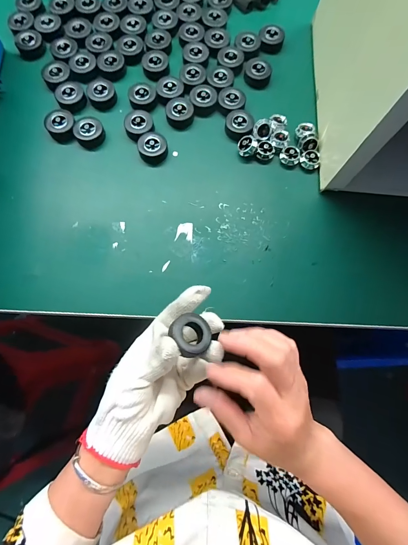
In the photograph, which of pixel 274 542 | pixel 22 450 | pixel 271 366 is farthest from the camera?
pixel 22 450

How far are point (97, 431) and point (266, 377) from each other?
0.550 ft

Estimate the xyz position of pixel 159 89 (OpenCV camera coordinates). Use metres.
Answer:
(-0.062, -0.255, 0.396)

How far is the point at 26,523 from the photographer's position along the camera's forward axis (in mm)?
268

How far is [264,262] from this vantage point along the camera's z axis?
343 millimetres

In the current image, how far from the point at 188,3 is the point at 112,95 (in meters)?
0.210

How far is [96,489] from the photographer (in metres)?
0.262

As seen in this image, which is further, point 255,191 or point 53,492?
point 255,191

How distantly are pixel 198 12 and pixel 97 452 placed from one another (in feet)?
1.980

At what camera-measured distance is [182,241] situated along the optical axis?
0.348 m

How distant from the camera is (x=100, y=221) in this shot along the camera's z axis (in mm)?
354

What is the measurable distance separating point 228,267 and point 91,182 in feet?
0.690

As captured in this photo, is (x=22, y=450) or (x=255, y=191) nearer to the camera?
(x=255, y=191)

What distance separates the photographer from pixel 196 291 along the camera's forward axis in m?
0.270

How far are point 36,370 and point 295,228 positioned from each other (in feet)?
2.153

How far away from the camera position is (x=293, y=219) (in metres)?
0.360

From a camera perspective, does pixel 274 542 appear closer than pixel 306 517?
Yes

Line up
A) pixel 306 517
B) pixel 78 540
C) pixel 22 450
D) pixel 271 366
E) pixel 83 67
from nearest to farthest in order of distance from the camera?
pixel 271 366, pixel 78 540, pixel 306 517, pixel 83 67, pixel 22 450

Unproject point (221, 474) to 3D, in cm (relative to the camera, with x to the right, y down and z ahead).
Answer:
(2.1, 25.0, 35.0)

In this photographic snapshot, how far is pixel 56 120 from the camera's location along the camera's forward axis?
37.6cm

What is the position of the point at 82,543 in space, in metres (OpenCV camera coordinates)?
(-0.115, 0.256, 0.268)

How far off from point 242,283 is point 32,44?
0.467m

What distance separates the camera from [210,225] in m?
0.354
